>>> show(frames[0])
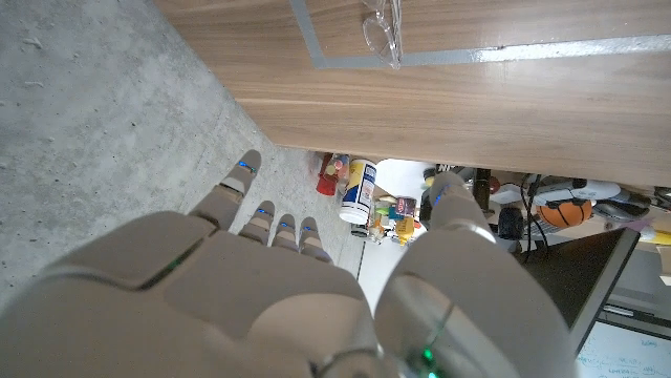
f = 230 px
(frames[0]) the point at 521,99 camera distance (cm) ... 31
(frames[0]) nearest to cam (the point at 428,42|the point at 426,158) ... point at 428,42
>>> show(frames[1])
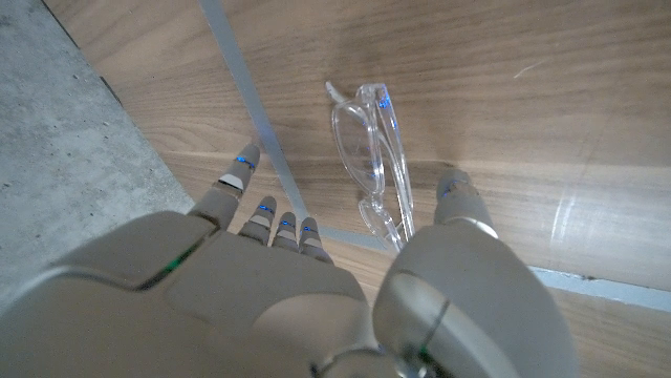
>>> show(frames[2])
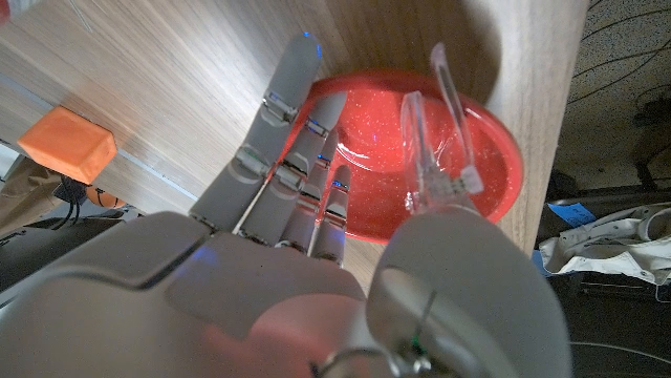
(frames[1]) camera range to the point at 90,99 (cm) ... 27
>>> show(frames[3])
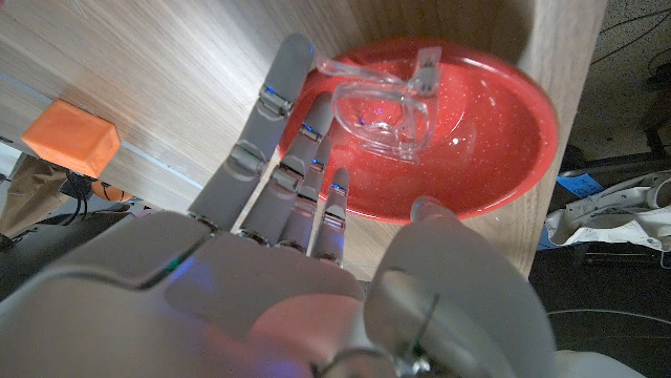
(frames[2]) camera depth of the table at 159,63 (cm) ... 19
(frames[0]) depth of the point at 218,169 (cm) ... 48
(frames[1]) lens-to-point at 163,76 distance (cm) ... 22
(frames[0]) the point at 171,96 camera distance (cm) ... 38
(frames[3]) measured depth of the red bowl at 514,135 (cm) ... 14
